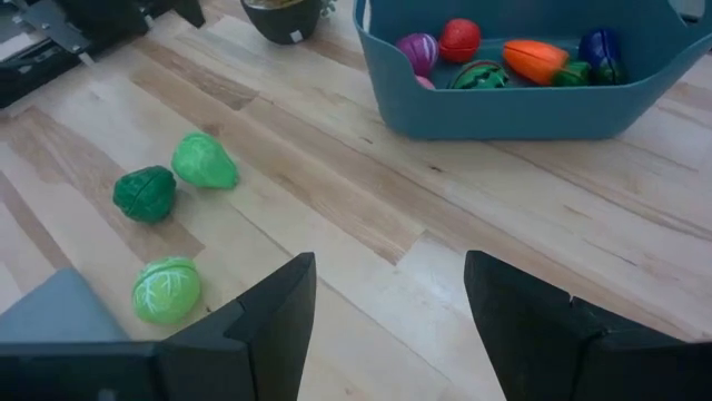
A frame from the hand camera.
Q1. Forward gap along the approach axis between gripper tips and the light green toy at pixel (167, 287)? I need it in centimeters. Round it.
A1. 13 cm in the pointing direction.

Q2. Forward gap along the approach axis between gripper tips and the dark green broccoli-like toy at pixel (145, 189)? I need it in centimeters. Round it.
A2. 21 cm in the pointing direction.

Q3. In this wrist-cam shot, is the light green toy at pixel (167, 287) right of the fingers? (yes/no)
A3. no

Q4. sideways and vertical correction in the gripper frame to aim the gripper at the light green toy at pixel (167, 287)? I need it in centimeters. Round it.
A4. It's 15 cm to the left and 10 cm down in the gripper's frame.

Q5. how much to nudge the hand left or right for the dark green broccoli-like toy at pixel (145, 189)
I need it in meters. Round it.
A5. About 0.20 m to the left, I think.

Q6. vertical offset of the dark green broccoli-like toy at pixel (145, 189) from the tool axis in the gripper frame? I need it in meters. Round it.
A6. Shift 0.05 m down.

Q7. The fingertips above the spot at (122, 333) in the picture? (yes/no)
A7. Yes.

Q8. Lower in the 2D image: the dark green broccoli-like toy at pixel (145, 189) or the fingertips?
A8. In the 2D image, the fingertips appear lower than the dark green broccoli-like toy at pixel (145, 189).

